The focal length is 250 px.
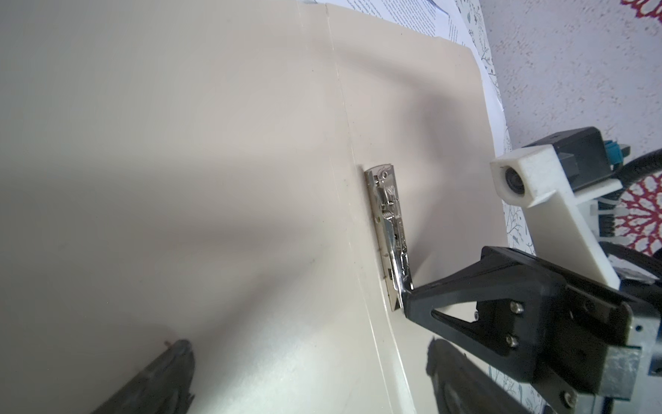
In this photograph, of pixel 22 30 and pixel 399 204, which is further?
pixel 399 204

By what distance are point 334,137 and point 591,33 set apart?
2.011 feet

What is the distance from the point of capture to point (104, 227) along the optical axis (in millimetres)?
79

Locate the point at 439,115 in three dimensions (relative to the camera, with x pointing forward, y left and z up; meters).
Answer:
(0.272, -0.112, 0.090)

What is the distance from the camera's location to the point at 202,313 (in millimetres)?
96

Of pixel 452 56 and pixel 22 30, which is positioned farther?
pixel 452 56

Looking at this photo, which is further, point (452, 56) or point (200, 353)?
point (452, 56)

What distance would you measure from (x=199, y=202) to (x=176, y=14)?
0.08m

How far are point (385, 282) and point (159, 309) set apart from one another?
0.437 feet

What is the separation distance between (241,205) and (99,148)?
0.172ft

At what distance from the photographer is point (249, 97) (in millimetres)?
122

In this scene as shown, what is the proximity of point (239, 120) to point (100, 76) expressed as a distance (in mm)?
51

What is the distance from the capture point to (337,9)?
181 mm

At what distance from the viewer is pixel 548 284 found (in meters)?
0.15

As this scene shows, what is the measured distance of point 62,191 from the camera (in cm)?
7.3

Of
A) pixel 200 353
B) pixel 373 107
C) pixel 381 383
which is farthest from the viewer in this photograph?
pixel 373 107

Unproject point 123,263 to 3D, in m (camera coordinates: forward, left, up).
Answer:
(0.082, 0.072, -0.018)

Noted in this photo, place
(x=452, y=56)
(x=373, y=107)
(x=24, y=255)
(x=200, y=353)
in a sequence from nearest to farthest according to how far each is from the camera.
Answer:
(x=24, y=255)
(x=200, y=353)
(x=373, y=107)
(x=452, y=56)

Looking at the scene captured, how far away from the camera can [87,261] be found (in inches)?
2.97

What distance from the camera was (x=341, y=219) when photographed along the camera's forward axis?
153 millimetres

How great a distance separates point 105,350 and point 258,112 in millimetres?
106

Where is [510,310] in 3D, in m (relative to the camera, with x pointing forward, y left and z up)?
(0.167, -0.113, -0.062)

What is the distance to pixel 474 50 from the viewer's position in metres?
0.42
